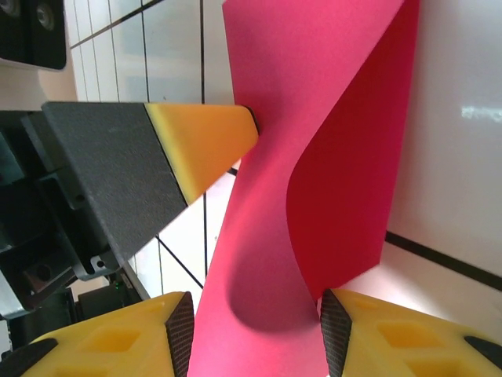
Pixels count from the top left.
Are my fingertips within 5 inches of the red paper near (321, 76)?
yes

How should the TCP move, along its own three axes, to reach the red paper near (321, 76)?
0.9 inches right, 2.4 inches up, 1.8 inches forward

